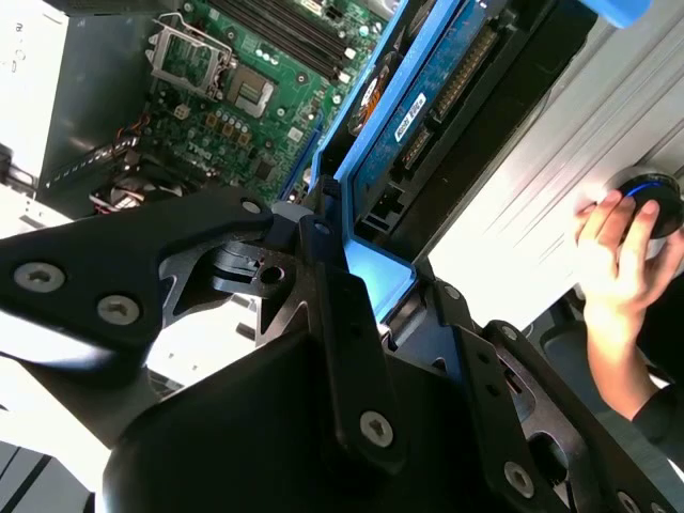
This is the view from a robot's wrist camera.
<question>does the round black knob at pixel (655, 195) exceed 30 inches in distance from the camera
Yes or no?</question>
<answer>No</answer>
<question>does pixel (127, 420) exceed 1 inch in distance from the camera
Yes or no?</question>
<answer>Yes</answer>
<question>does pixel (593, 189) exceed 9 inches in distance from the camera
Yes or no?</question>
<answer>Yes</answer>
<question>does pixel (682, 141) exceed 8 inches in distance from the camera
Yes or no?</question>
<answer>Yes</answer>
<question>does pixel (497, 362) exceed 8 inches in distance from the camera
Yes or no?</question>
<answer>No</answer>
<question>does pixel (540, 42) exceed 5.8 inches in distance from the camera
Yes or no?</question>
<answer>No</answer>
